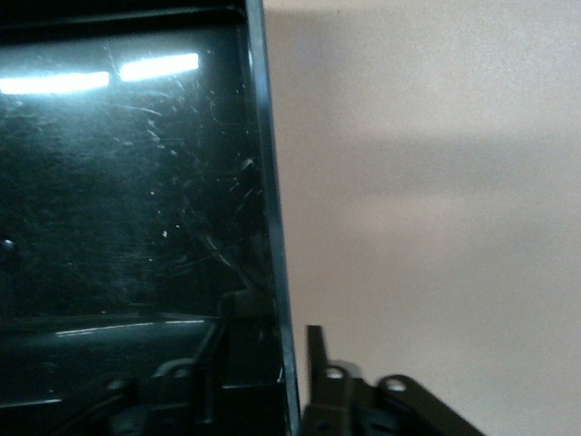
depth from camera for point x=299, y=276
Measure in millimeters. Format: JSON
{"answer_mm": 206}
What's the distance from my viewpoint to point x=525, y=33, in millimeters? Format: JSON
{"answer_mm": 172}
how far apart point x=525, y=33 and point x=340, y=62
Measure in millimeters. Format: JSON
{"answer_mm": 92}
